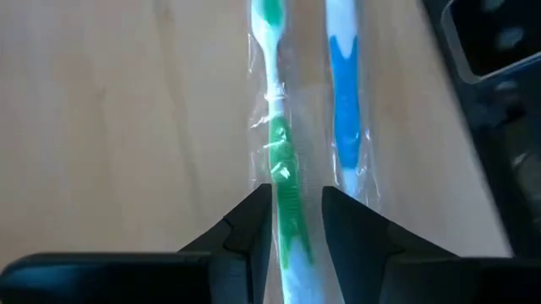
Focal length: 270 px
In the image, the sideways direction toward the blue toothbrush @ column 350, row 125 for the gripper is right.
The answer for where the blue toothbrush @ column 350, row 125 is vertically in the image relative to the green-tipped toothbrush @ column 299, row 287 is up.
